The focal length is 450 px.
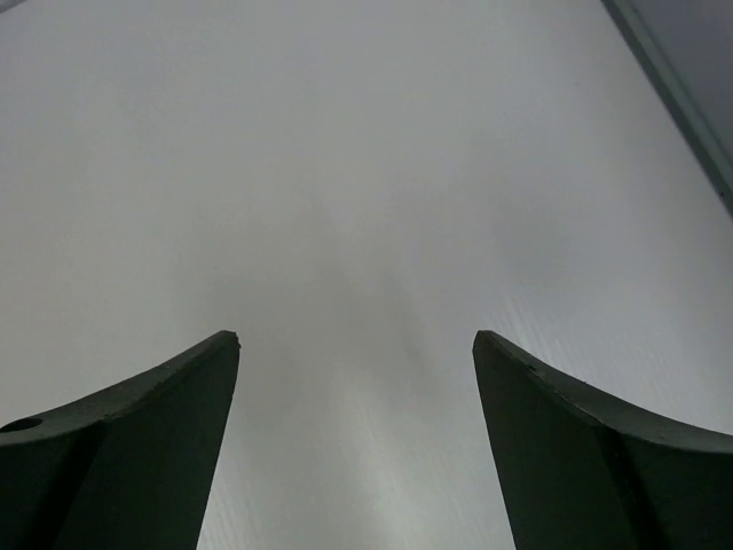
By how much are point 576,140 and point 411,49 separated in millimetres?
145

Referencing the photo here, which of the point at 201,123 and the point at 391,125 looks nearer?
the point at 391,125

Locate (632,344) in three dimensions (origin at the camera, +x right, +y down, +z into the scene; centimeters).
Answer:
(17.2, 4.2, 28.8)

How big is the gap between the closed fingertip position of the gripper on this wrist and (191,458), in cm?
6.1

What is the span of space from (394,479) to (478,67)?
306 mm

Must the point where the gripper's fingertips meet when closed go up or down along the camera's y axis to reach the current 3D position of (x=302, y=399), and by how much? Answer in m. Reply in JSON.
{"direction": "down", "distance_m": 0.066}

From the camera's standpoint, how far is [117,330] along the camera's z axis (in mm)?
357

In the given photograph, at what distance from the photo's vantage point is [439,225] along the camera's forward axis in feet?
1.063

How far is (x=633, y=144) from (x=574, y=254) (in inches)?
3.52

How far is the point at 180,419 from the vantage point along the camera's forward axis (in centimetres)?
10.2

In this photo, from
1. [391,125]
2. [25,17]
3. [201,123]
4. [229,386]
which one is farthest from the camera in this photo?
[25,17]

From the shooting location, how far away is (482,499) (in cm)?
28.8

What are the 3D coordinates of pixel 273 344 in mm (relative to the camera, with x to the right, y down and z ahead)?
(-69, 48, 331)

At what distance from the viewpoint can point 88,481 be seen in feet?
0.223

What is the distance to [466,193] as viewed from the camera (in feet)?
1.064

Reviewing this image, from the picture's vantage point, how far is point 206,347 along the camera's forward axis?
123 mm

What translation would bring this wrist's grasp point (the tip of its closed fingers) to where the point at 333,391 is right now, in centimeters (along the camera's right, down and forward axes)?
(-1.9, 5.9, 16.9)

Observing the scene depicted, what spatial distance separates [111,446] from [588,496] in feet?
0.265

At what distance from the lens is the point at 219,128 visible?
0.373m

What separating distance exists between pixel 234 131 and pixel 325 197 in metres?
0.102

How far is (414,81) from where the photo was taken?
1.141ft

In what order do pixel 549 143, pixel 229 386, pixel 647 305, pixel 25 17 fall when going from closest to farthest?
pixel 229 386, pixel 647 305, pixel 549 143, pixel 25 17

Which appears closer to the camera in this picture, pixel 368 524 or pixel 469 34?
pixel 368 524

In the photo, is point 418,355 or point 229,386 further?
point 418,355

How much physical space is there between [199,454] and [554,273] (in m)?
0.260

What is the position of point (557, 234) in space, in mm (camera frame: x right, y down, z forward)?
(131, -31, 308)

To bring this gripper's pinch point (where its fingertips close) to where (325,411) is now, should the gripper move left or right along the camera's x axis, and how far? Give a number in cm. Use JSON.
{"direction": "left", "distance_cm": 2.5}
